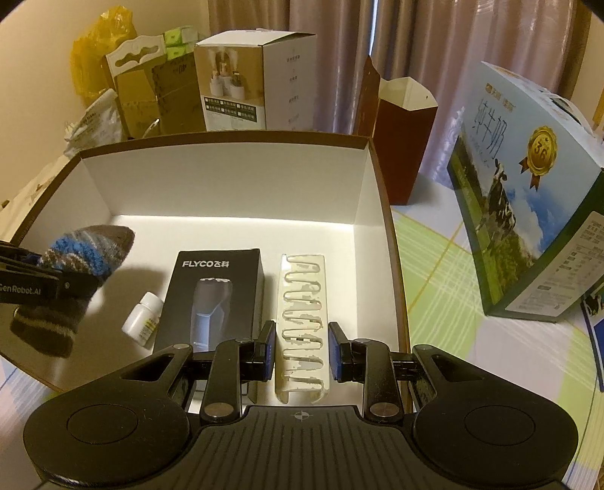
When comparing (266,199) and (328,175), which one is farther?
(266,199)

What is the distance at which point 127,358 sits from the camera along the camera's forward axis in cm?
22.5

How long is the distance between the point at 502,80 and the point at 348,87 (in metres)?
1.079

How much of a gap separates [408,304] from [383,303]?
11.1cm

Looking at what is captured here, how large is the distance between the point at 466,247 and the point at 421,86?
0.693 ft

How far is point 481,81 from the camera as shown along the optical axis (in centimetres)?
26.2

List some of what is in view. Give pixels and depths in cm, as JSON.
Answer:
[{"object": "black FLYCO shaver box", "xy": [211, 298], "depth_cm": 21.8}, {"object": "small white bottle", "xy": [142, 315], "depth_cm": 22.7}, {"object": "cream ridged plastic tray", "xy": [302, 320], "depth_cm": 12.8}]

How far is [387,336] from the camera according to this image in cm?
15.5

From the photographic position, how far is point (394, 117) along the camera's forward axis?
0.249 meters

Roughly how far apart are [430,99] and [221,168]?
0.240 m

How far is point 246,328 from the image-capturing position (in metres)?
0.205

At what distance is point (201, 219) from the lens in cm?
33.1

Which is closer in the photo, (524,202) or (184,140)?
(524,202)

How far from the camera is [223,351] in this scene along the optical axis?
8.7cm

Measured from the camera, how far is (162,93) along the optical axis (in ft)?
2.573

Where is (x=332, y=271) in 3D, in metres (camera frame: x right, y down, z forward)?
(0.031, 0.011, 0.290)

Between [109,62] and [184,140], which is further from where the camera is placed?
[109,62]

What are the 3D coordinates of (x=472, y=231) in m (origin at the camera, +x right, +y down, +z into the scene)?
(0.218, -0.037, 0.312)
